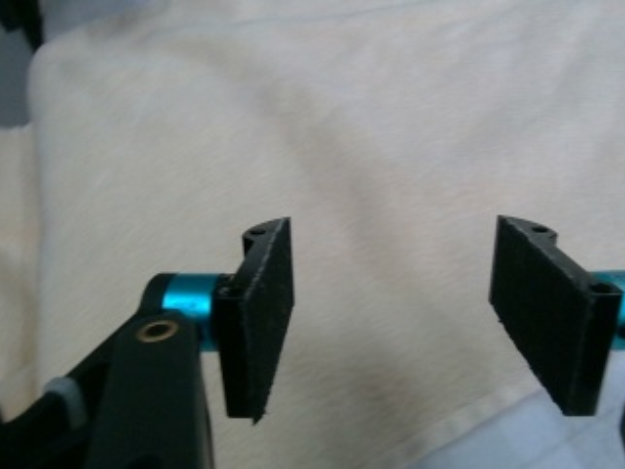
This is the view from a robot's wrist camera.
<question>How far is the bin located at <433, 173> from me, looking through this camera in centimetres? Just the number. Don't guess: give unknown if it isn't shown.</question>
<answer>unknown</answer>
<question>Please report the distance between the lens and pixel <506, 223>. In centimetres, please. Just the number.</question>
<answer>9.4</answer>
